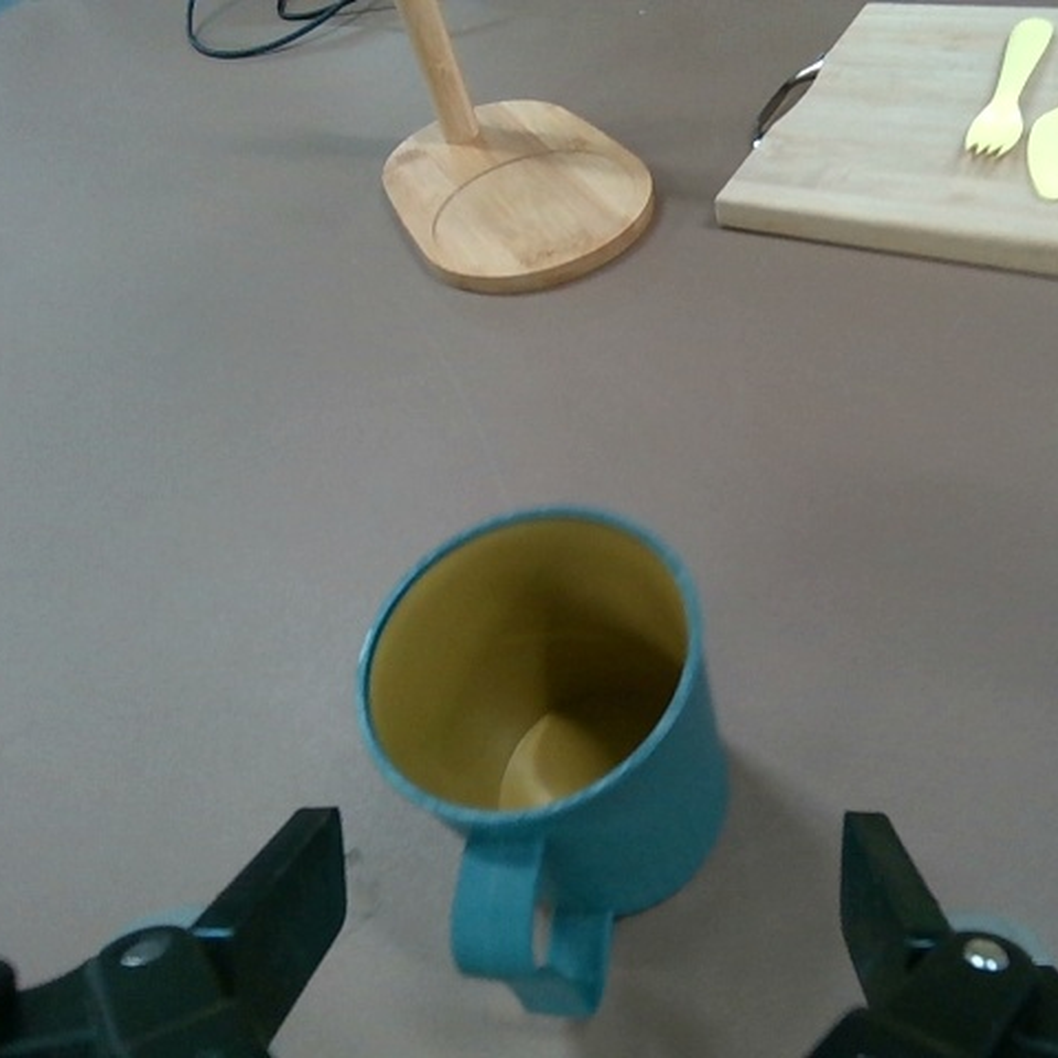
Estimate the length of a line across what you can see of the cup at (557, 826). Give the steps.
Real size ~ 13.2 cm
Opposite edges: (504, 516), (590, 1012)
Size in the image = sqrt((590 - 504)**2 + (1012 - 516)**2) = 503 px
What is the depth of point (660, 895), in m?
0.244
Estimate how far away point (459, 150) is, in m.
0.542
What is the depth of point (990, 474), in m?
0.326
